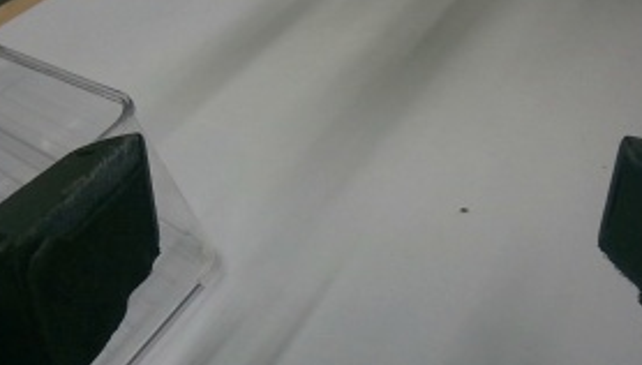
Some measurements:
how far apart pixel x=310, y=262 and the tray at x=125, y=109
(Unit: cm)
Looks like 9.1 cm.
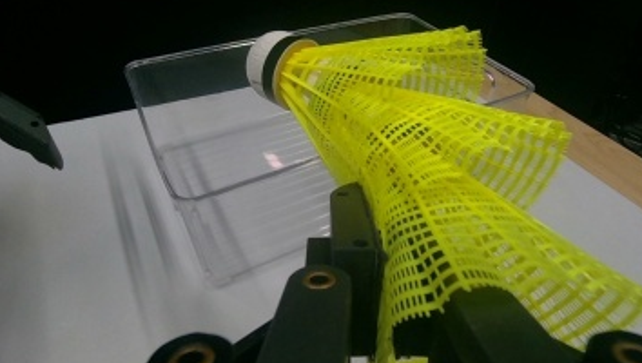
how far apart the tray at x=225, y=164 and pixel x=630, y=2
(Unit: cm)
Looks like 133.7 cm.
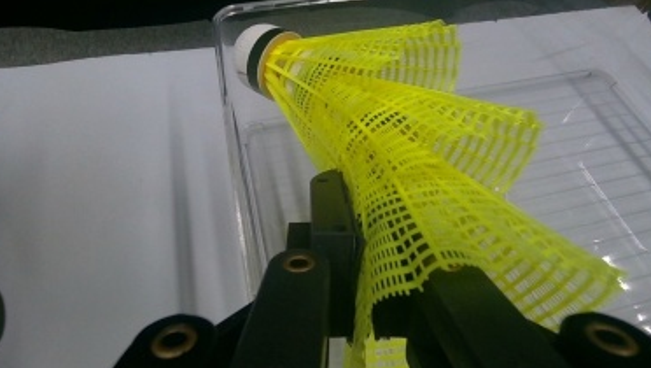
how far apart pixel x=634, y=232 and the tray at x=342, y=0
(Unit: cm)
Looks like 19.1 cm.
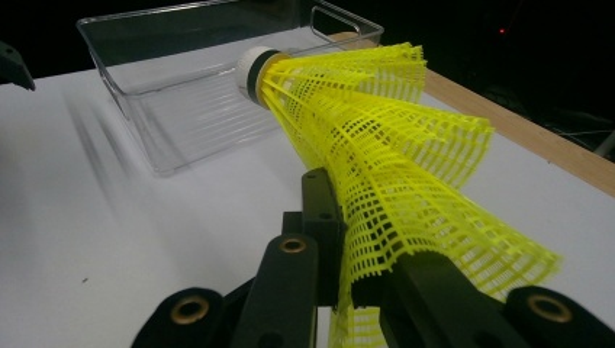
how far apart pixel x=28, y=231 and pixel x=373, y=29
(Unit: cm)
Looks like 34.4 cm.
